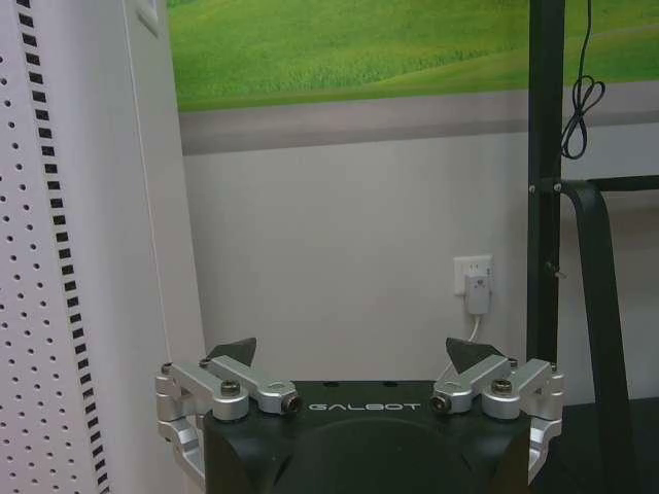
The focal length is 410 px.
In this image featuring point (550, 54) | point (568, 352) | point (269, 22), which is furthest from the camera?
point (568, 352)

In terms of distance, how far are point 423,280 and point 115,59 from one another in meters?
0.70

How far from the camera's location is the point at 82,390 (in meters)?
0.35

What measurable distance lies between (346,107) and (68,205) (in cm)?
61.5

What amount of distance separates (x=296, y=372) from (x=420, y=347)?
287 millimetres

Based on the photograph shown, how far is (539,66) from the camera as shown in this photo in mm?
705

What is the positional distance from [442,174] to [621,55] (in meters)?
0.44

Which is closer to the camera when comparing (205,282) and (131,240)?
(131,240)

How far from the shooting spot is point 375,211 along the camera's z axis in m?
0.87

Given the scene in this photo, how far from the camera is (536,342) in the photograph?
776 millimetres

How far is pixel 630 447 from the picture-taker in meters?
0.60

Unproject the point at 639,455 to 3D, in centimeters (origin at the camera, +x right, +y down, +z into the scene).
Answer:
(56.1, 37.3, 73.2)

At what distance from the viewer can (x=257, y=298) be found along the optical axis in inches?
35.13

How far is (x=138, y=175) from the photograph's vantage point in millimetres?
432

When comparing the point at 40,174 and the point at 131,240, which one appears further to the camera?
the point at 131,240

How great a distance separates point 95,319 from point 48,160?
0.458 ft

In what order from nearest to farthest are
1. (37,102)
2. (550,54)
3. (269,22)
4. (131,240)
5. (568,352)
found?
(37,102)
(131,240)
(550,54)
(269,22)
(568,352)

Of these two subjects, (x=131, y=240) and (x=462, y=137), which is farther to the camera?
(x=462, y=137)

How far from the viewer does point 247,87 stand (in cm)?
82.5

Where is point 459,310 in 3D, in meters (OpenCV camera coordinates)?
(0.287, 0.134, 0.907)

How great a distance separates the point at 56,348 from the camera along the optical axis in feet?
1.12

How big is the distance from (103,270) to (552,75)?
0.75 m

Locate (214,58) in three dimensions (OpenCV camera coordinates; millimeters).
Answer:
(-236, -389, 814)
